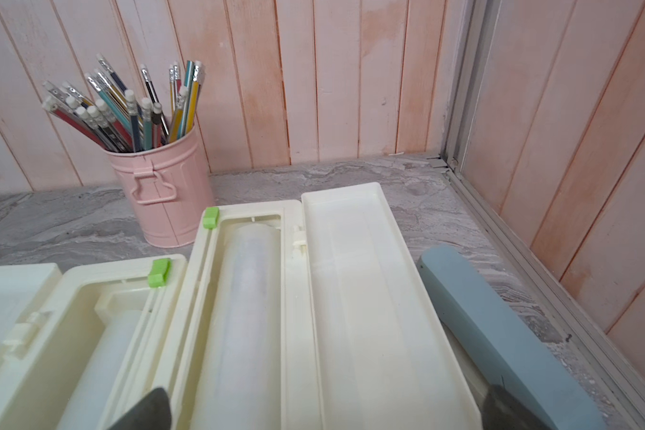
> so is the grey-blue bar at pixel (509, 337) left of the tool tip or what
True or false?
false
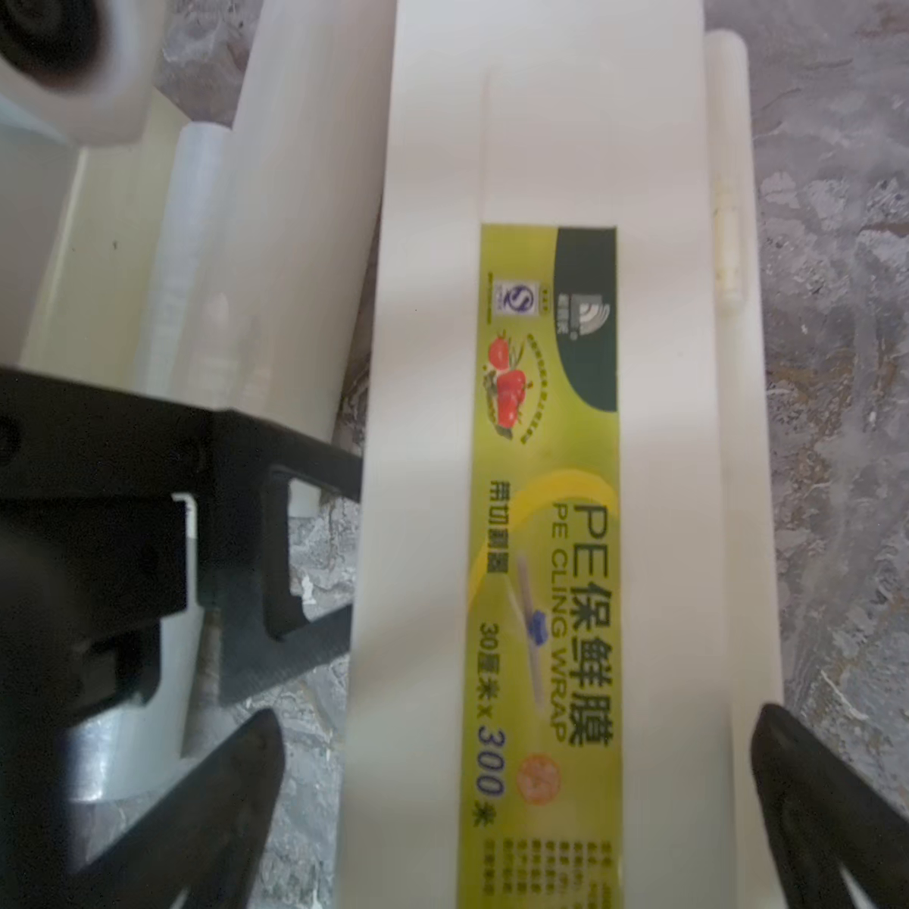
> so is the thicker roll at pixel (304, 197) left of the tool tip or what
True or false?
true
